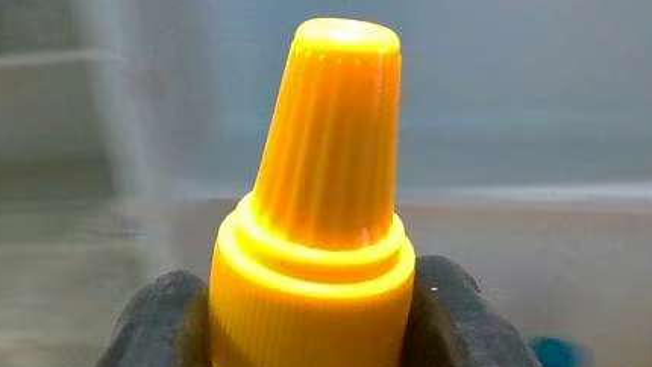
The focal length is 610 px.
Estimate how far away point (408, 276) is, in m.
0.078
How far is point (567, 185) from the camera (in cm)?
26.6
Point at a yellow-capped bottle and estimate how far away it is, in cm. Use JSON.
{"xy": [311, 279], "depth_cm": 7.3}
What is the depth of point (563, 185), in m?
0.266
